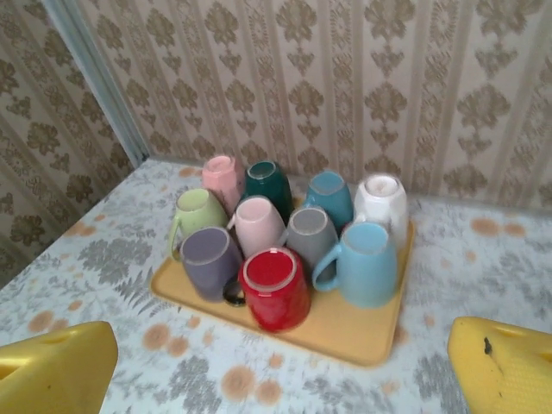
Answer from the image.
Which direction, as seen by the camera, would carry the red mug @ (276, 289) away from the white mug @ (381, 203) rather than toward it: left or right?
left

Putting the white mug @ (381, 203) into the spot the purple mug @ (209, 260) currently occupies means moving it which way in the image, left or right?
left

